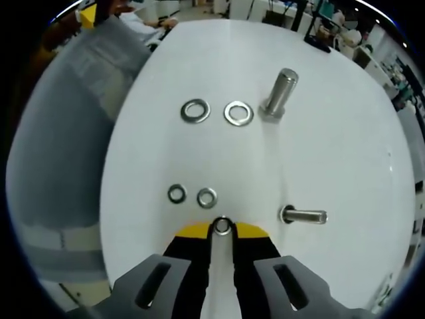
Input: Depth to the surface at (x=281, y=144), please. In cm, please. Round it.
Output: 14 centimeters
Input: Does the small bolt at (x=305, y=214) appear deeper in the image than the surface at (x=231, y=225)? True or false?
Output: false
Input: Could you estimate how far the surface at (x=243, y=103) is from the camera (cm)? Round it.
Output: 16 centimeters
Input: In three-dimensional space, how far apart are the small bolt at (x=305, y=214) and the surface at (x=243, y=103) (cm)? Round it.
Output: 14 centimeters
